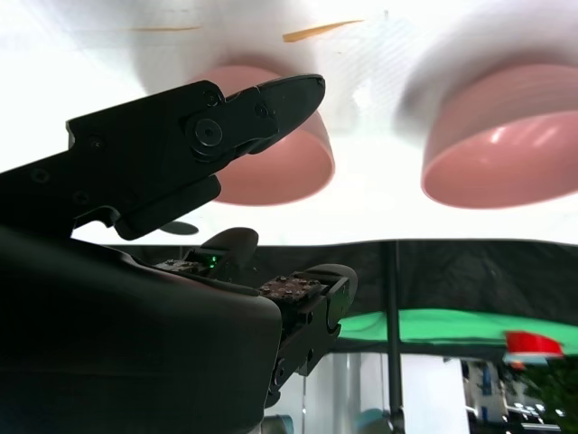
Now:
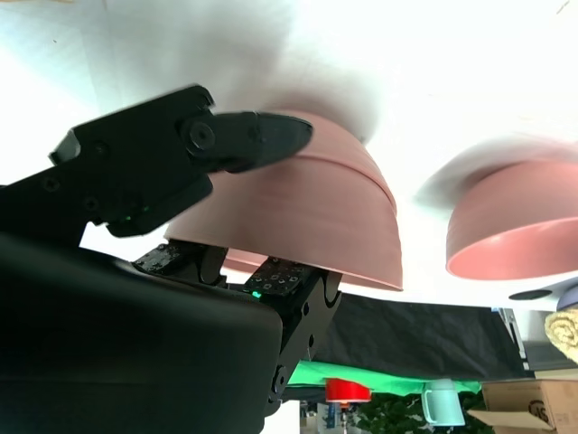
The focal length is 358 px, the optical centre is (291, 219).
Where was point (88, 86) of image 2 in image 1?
[341, 79]
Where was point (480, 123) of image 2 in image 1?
out of view
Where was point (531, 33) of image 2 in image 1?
out of view
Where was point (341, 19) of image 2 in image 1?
out of view
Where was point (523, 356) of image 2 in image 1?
out of view
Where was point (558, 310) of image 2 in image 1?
out of view
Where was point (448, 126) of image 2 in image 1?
out of view
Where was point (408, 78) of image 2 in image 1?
out of view
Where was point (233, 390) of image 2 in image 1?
on the gripper
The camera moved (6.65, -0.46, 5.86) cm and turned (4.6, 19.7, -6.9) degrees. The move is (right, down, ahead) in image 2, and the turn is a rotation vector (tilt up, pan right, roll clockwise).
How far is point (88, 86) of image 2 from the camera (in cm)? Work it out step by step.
Same point in image 1: (341, 79)
Lens distortion: small
With the camera's turn undone = (341, 79) rotated by (-4.6, -19.7, 6.9) degrees = (232, 110)
Disparity in x = 232 - 88 = 144 px
Pixels from centre = 232 - 291 = -59 px
Depth = (focal length * move right - pixels from centre * move ahead) / disparity = (358 * 6.65 - (-59) * 5.86) / 144 = (2380.7 - (-345.74)) / 144 = 2726.44 / 144 = 18.9 cm
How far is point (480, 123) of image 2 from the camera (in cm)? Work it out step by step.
Same point in image 1: out of view, so can't triangulate
Depth ≈ 21.9 cm
